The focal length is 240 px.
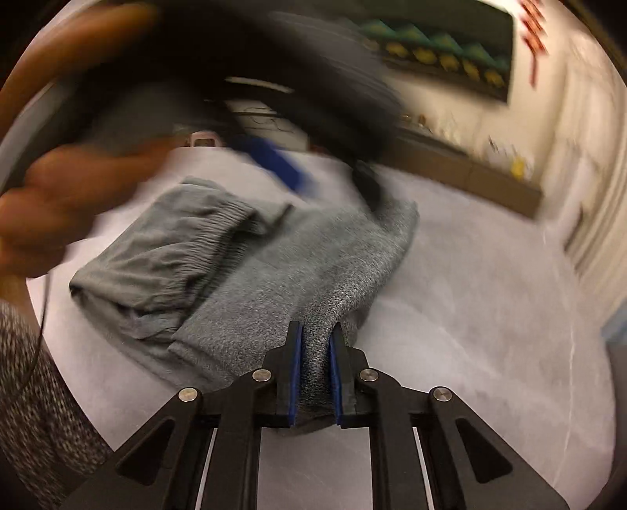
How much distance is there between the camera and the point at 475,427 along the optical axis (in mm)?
45

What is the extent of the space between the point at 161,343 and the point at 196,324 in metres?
0.046

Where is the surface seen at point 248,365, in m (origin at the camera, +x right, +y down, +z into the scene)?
(-0.030, 0.050, 0.108)

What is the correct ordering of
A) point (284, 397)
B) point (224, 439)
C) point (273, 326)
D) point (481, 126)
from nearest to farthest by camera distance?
point (224, 439) → point (284, 397) → point (273, 326) → point (481, 126)

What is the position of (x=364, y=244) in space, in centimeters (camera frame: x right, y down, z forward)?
(3.4, -1.2, 15.0)

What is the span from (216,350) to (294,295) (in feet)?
0.170

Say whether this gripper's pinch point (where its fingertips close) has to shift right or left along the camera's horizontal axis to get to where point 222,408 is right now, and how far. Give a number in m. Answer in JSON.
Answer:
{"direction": "left", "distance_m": 0.029}

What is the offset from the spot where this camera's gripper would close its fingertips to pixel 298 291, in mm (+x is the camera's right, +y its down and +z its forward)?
(-7, -21, 1)

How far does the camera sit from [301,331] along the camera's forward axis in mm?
106

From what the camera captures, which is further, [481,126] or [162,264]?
[481,126]

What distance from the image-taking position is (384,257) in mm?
139

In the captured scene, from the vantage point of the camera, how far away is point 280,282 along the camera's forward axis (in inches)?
5.55

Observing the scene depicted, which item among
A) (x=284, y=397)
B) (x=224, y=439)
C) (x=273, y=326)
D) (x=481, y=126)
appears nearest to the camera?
(x=224, y=439)

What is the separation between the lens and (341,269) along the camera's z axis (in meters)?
0.132

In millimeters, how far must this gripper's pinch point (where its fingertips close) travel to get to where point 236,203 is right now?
128

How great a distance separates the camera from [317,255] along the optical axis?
154 mm

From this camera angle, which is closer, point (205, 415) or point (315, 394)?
point (205, 415)

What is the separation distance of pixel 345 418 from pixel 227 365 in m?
0.072

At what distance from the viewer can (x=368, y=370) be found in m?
0.078

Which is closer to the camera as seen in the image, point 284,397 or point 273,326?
point 284,397

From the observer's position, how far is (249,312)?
0.127 m

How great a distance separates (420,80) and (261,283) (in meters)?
1.676

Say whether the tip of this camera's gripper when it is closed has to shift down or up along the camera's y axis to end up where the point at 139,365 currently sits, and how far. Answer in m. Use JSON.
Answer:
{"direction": "down", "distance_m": 0.040}

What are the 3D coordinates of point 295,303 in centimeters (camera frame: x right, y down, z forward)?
(-0.8, 2.1, 12.4)

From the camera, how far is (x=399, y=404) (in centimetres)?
6.0

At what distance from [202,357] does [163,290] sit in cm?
6.6

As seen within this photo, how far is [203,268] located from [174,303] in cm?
3.4
